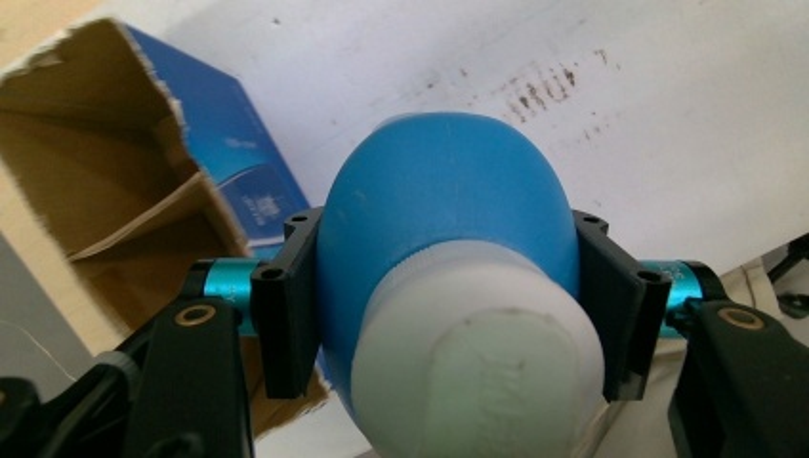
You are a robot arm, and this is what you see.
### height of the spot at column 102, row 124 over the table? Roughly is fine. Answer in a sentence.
Its height is 0.07 m.

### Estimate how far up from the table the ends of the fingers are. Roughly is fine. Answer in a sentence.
I'd estimate 0.28 m.

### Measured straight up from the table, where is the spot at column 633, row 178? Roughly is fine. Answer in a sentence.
Its height is 0.00 m.

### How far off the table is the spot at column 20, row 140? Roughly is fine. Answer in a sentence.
Its height is 0.15 m.

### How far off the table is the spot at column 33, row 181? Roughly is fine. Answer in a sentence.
Its height is 0.16 m.

